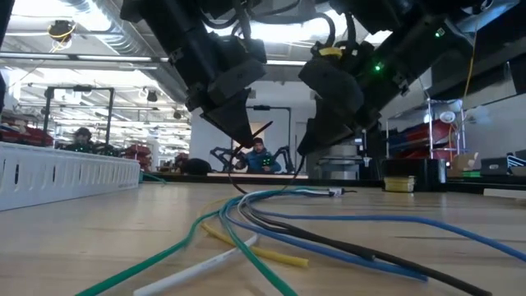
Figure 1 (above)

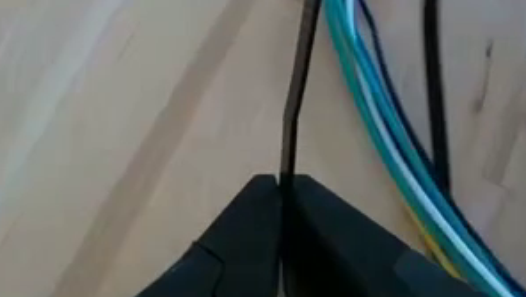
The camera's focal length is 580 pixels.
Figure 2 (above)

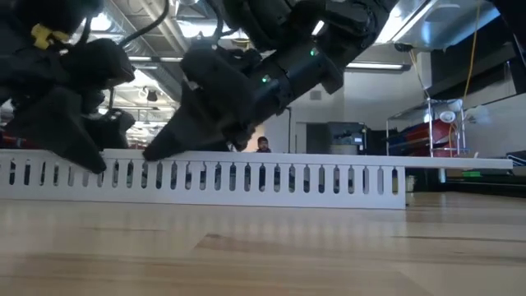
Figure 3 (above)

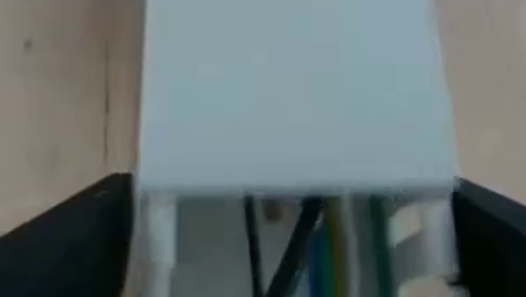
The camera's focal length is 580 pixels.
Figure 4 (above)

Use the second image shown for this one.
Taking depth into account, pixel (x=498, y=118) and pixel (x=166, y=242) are 10.9cm apart.
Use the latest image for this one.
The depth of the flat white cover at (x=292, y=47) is 9.6cm.
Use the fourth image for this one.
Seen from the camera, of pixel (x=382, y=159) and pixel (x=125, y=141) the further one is pixel (x=125, y=141).
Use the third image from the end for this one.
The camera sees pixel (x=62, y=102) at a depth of 19.3cm.
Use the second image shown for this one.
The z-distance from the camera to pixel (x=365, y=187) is 17.9cm.
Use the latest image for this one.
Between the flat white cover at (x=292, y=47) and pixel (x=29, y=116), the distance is 7.8cm.
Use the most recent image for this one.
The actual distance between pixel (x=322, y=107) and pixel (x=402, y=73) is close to 1.5cm.
